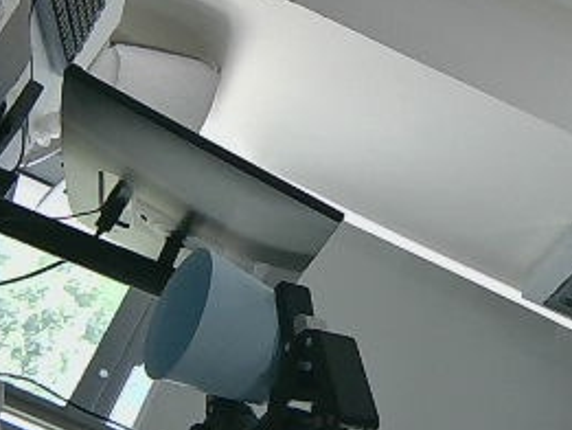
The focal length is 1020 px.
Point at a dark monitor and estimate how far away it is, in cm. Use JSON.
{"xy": [196, 191], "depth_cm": 110.6}
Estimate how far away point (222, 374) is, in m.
0.55
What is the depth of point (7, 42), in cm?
102.7
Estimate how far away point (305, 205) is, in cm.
102.8
